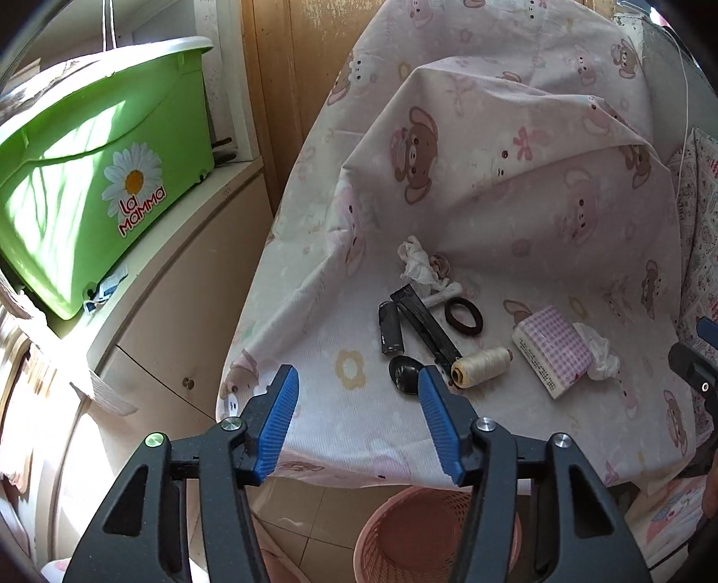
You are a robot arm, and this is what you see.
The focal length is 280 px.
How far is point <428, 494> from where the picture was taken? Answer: about 442 mm
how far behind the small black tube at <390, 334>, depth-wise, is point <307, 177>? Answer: about 79 mm
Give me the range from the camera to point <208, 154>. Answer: about 403 mm
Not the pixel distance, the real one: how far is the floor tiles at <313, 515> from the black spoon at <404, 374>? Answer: about 475 mm
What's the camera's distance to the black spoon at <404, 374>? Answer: about 202 mm
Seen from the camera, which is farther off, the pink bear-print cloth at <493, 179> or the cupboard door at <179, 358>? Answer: the cupboard door
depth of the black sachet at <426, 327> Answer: about 221 mm
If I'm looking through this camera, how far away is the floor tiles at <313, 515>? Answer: about 439 mm
